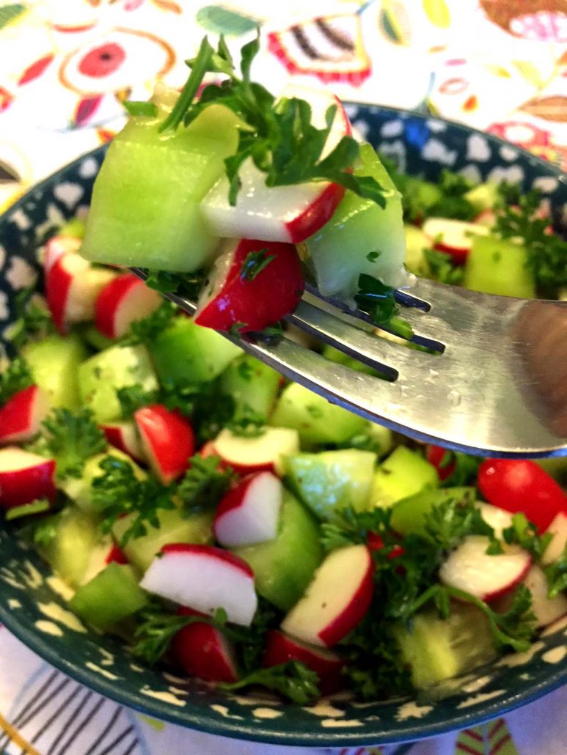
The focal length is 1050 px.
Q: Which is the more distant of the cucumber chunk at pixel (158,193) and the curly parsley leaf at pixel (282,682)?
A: curly parsley leaf
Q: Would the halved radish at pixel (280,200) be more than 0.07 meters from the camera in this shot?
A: yes
